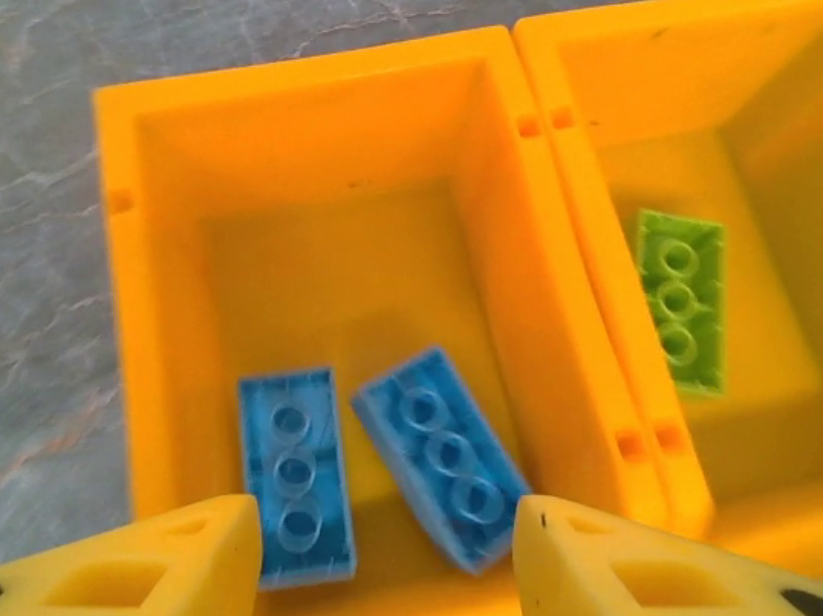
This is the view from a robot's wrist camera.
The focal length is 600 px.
If a divider is placed between the lime green lego at pixel (x=679, y=249) and the blue lego at pixel (x=458, y=479), on which side of it in the image does the lime green lego at pixel (x=679, y=249) end up, right or left?
right
If the right half of the photo were blacked out, could you still see the lime green lego at pixel (x=679, y=249)?
no
